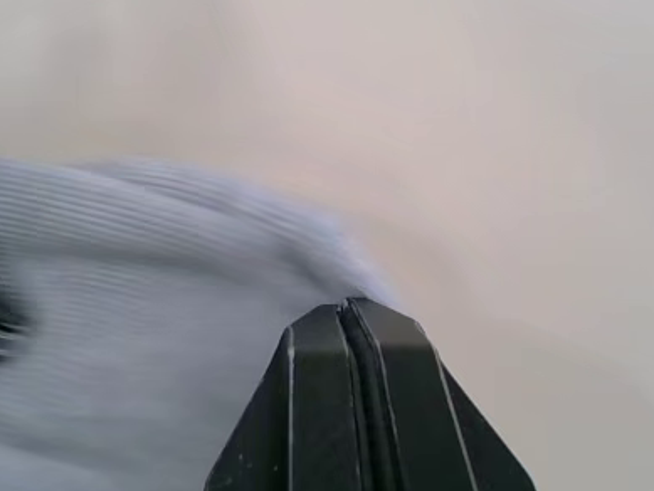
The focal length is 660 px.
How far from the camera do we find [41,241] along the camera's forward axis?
0.113 metres

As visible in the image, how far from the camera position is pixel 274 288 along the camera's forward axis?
0.103m

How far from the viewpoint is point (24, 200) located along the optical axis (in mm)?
112

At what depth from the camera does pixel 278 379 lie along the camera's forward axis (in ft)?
0.232

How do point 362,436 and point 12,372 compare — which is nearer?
point 362,436

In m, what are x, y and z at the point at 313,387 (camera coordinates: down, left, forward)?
(0.015, 0.001, 0.068)

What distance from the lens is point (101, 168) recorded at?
0.119 m

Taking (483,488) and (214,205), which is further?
(214,205)

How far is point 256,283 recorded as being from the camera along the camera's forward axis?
104 millimetres

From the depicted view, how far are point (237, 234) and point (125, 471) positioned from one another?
0.040 meters

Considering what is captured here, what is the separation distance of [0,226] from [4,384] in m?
0.028

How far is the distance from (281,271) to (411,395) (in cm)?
4.1

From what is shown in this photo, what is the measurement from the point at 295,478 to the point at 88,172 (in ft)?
0.246

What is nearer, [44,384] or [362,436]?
[362,436]

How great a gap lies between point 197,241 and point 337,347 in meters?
0.040

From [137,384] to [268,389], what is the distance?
0.039 meters

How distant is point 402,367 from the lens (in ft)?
0.232

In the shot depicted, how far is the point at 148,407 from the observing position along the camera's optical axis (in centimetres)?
10.0

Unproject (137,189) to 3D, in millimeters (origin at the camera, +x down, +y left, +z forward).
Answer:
(-10, 32, 110)

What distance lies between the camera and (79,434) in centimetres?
10.1

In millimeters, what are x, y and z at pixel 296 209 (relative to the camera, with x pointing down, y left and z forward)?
(-6, 5, 100)
